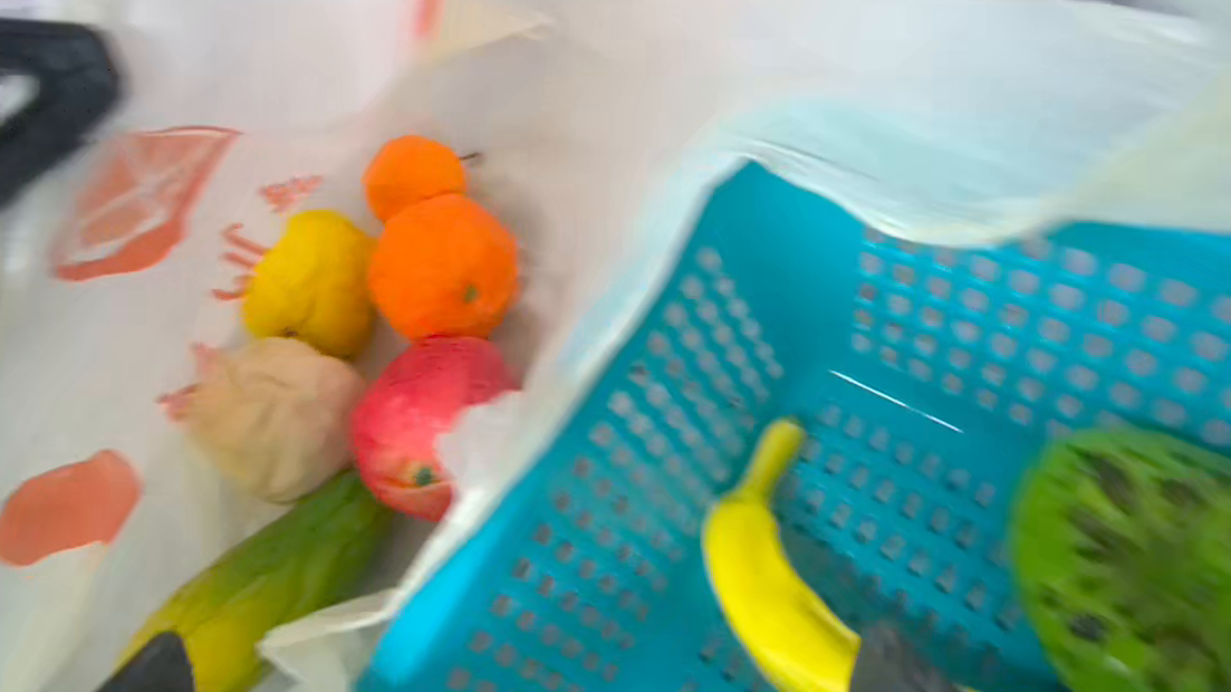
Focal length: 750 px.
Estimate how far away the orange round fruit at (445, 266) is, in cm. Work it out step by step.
Real span ≈ 6.7 cm
Edge pixels: (369, 270), (517, 263)
Span in the image = √((517 - 369)² + (270 - 263)²) = 148 px
Distance = focal length · real span / span in the image = 750 · 6.7 / 148 = 34.0 cm
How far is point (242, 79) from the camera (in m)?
0.19
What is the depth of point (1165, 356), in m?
0.20
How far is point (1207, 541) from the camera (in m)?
0.17
